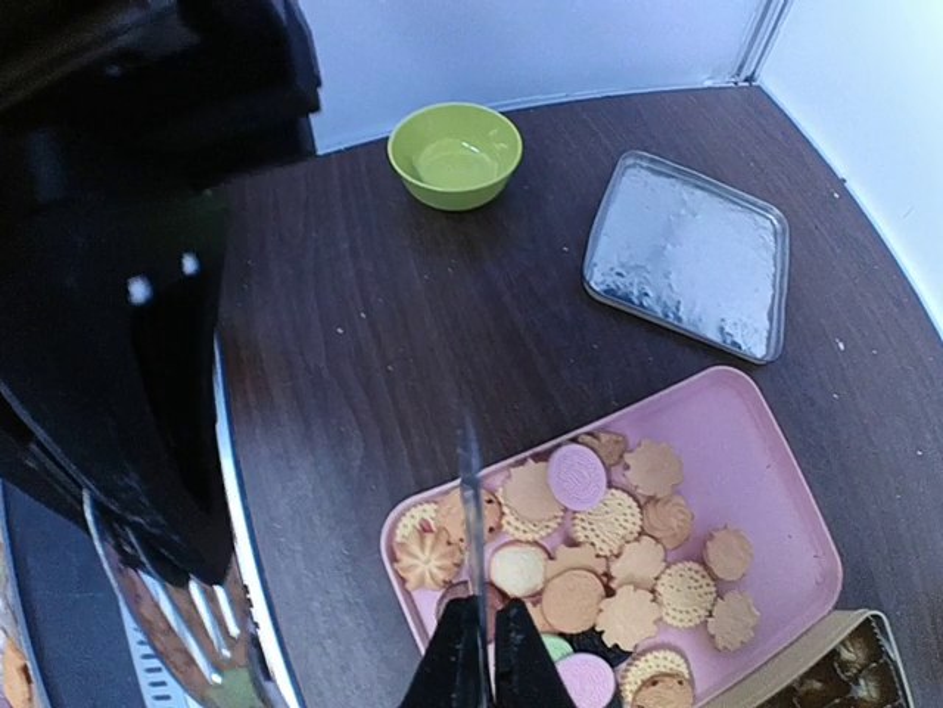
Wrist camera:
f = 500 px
Q1. Cutting the print down the middle and keeping only the left piece, would you still have most of the pink tray at (744, 483)?
A) no B) yes
A1. A

Q2. Would you disagree or agree with calling it a mistake to say the pink cookie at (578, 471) is left of the gripper from the camera's view?
A) agree B) disagree
A2. A

Q3. If the robot's leftward approach in the camera view was meant to end in line with the pink cookie, which error did it make, overshot or stopped short?
A) overshot B) stopped short
A3. A

